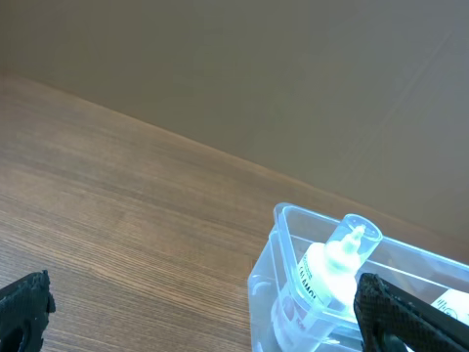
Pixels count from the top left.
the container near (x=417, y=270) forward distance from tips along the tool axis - 18.5 centimetres.
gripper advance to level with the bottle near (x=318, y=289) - 10.7 centimetres.
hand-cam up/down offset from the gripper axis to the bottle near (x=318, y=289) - 11.0 centimetres down.
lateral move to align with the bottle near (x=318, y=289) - 8.6 centimetres right.
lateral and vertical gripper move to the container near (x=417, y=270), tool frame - 22.5 centimetres right, 16.2 centimetres down.
